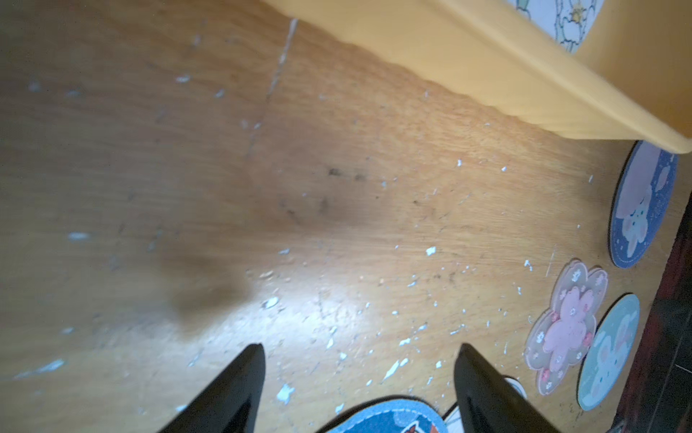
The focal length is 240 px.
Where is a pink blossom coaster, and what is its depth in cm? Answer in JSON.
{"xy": [560, 337], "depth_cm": 27.7}
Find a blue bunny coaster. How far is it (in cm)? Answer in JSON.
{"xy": [400, 415], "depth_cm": 17.6}
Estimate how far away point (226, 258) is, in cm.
10.7
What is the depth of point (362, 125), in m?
0.12
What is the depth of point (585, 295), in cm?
28.5
